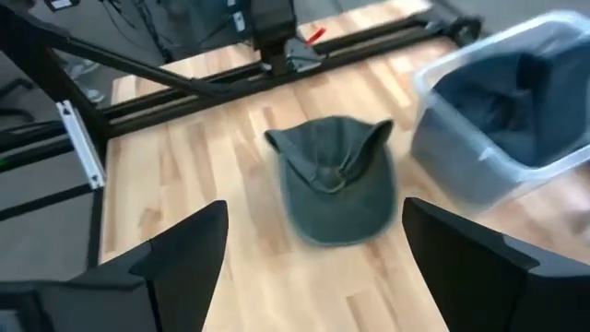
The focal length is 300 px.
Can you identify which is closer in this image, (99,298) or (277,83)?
(99,298)

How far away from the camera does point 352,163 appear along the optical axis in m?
0.44

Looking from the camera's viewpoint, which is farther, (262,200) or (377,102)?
(377,102)

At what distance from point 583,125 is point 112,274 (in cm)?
52.6

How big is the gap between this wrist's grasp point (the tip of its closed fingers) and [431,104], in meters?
0.29

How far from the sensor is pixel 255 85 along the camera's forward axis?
1.961 feet

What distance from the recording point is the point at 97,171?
0.52 metres

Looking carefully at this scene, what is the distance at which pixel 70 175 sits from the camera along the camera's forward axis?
1.874 ft

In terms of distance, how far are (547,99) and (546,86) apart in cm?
2.0

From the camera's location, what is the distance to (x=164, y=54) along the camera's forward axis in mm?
1569

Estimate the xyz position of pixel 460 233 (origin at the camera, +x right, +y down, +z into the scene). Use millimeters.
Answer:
(43, 18, 77)

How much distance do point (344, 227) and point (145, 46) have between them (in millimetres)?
1601

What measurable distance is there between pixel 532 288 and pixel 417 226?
41 mm

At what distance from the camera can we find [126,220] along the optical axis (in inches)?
18.69

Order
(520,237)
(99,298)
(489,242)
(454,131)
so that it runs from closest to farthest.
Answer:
(99,298) → (489,242) → (454,131) → (520,237)

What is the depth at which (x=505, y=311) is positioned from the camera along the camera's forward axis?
2.50 inches

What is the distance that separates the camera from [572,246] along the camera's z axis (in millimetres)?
375

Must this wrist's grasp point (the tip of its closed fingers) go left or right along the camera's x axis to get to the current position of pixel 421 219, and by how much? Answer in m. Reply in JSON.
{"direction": "right", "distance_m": 0.030}

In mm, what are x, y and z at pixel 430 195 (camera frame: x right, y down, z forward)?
(200, 46, 438)

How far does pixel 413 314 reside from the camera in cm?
35.4

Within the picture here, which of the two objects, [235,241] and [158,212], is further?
[158,212]

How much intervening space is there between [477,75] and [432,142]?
0.311ft

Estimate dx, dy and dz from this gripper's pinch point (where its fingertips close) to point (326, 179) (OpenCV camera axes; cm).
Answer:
(4.0, 0.4, 34.5)

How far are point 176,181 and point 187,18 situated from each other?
7.294ft

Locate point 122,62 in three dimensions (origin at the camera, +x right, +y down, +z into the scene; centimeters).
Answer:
(-27.5, -16.3, 47.7)

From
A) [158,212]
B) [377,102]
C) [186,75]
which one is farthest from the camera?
[186,75]

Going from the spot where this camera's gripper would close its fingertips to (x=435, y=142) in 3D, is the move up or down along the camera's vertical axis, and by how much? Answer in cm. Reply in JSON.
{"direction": "up", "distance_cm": 4.7}
